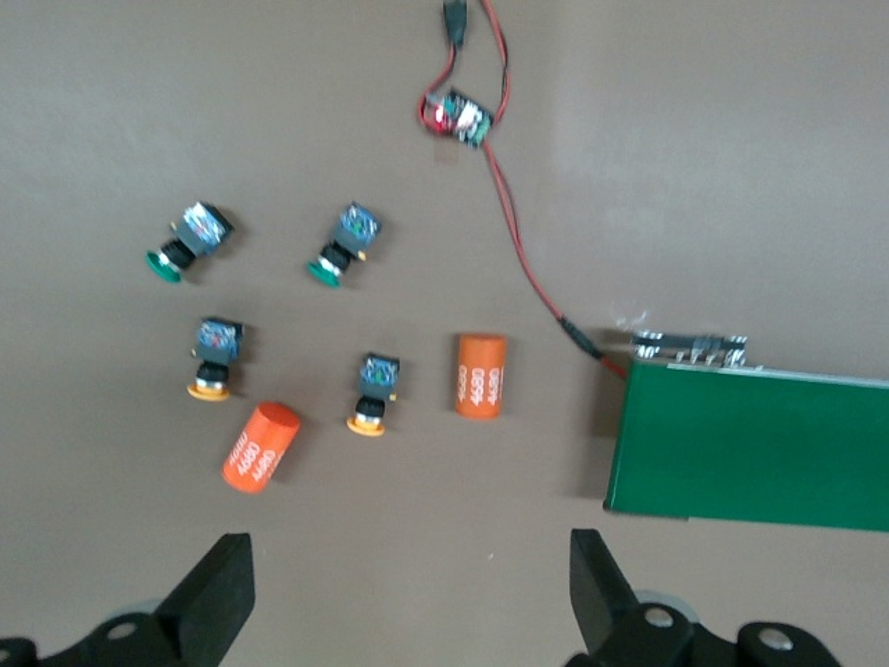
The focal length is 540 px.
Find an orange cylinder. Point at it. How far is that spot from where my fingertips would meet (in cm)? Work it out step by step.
Where the fingertips would meet: pixel (415, 543), depth ≈ 16.4 cm
Orange cylinder: pixel (270, 431), depth ≈ 52.0 cm
Forward = object depth − fingertip depth = 52.0 − 16.4 = 35.6 cm
Right of the fingertips ≈ -16.3 cm
Down from the fingertips ≈ 2.7 cm
Distance = √(forward² + right² + down²) = √(35.6² + (-16.3)² + 2.7²) = 39.2 cm
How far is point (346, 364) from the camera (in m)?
0.556
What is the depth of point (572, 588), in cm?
14.5
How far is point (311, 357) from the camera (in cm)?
55.4
